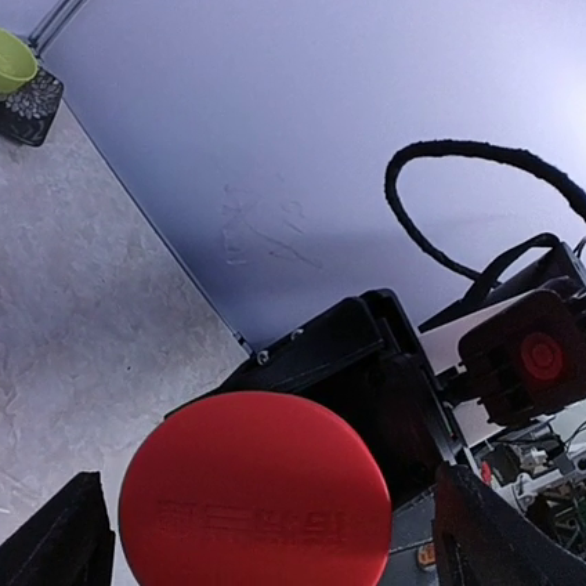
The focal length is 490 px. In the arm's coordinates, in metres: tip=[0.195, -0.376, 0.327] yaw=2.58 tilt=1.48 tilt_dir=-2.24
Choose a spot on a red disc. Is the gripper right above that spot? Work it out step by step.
Red disc: pixel (253, 488)
Where the gripper would land: left of the picture
Error right in the picture: about -0.016 m, after correcting for the viewing angle (in raw pixels, the point is right of the landing spot)
Error up in the picture: about -0.008 m
Picture right, in the arm's axes = (cos(yaw), sin(yaw)) = (cos(2.58), sin(2.58)) = (-0.846, 0.533)
Picture up, in the arm's axes = (-sin(yaw), cos(yaw)) = (-0.533, -0.846)
Move = error right * picture right + error up * picture up = -0.016 * (-0.846, 0.533) + (-0.008) * (-0.533, -0.846) = (0.018, -0.002) m
Target = tip + move = (0.195, -0.376) + (0.018, -0.002) = (0.213, -0.378) m
Distance to move = sqrt(0.018^2 + (-0.002)^2) = 0.018 m
Lined up (within 0.02 m)? 0.018 < 0.02, so yes
